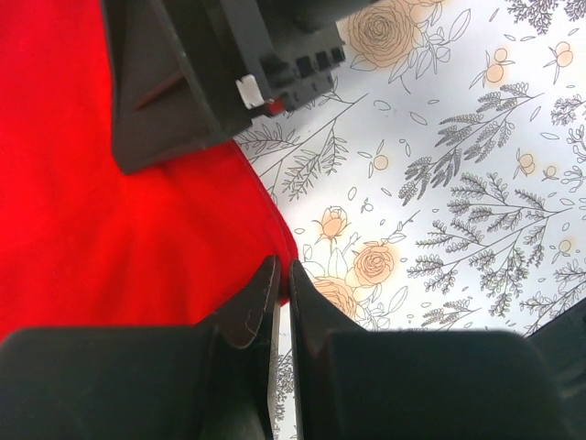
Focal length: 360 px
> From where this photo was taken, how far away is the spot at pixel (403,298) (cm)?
23.8
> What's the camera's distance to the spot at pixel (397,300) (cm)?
23.8
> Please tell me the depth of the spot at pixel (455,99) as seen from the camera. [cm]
21.8
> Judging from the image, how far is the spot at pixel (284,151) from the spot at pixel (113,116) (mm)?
94
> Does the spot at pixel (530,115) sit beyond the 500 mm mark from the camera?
No.
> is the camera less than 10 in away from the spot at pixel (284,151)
Yes.
